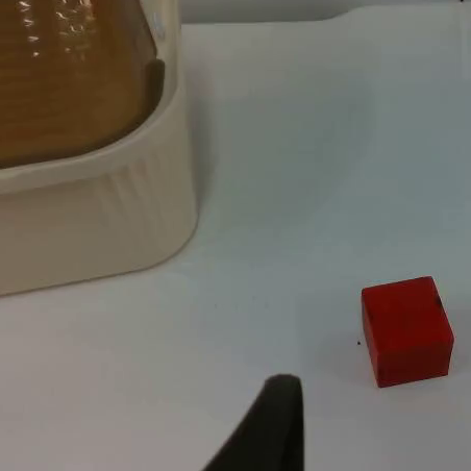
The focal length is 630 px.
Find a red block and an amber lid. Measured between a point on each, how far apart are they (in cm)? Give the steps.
Red block: at (406, 330), depth ≈ 39.8 cm
Amber lid: at (60, 73), depth ≈ 39.5 cm
Offset in the image plane ≈ 26.7 cm
Depth offset = 39.8 - 39.5 = 0.3 cm
Straight-line distance = √(offset in the image plane² + depth offset²) = √(26.7² + 0.3²) = 26.7 cm
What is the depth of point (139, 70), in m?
0.428
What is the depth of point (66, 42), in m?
0.395
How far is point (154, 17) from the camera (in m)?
0.454
